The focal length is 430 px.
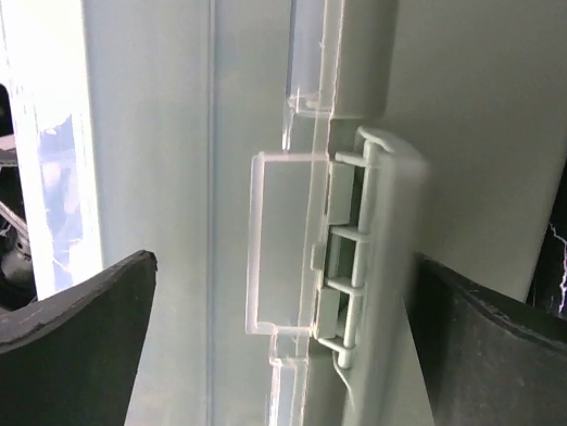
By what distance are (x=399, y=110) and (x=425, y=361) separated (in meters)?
0.077

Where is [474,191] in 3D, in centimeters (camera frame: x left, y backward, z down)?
(-6.6, -14.7, -0.7)

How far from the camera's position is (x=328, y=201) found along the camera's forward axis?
13.9 centimetres

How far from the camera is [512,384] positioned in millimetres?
78

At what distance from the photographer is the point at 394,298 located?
131 millimetres

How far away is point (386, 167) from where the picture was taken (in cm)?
12.1

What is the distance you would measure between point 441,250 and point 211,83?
9.9 cm

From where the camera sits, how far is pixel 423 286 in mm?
126

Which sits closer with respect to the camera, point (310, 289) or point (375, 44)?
point (375, 44)

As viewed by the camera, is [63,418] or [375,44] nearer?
[63,418]

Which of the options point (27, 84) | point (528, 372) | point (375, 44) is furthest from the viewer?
point (27, 84)

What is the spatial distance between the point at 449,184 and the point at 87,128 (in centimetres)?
12.4

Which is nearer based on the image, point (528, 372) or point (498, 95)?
point (528, 372)

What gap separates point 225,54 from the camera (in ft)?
0.449

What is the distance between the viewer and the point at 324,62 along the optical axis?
12.9 cm

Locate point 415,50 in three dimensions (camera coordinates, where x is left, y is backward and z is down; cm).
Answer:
(-4.1, -13.1, -5.1)

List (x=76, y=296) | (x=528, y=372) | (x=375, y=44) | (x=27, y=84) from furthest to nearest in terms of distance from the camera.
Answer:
(x=27, y=84), (x=375, y=44), (x=76, y=296), (x=528, y=372)

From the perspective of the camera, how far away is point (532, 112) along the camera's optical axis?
142mm

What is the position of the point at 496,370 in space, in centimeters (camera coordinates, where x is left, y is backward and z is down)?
(-4.2, -8.3, 3.1)

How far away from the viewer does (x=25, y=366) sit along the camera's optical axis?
74 millimetres

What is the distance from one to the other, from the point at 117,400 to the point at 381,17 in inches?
5.22

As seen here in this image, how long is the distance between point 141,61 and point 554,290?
19.0cm

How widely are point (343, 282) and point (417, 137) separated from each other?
5.3 cm
